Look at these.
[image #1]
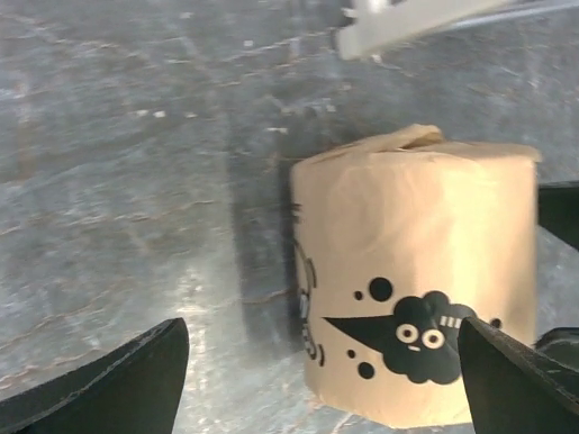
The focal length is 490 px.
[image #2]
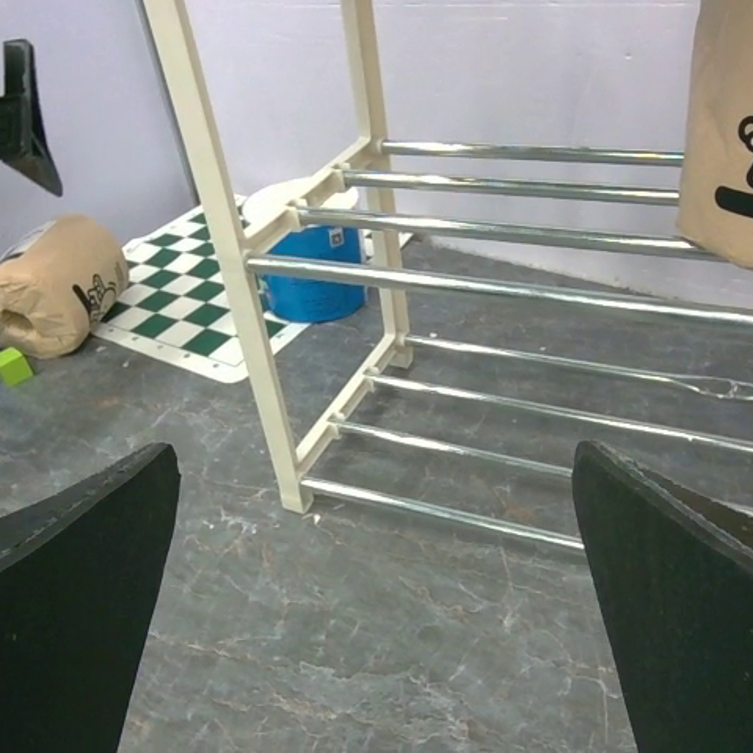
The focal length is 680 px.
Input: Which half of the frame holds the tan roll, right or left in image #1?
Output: Right.
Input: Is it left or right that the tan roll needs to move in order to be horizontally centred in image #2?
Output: Right.
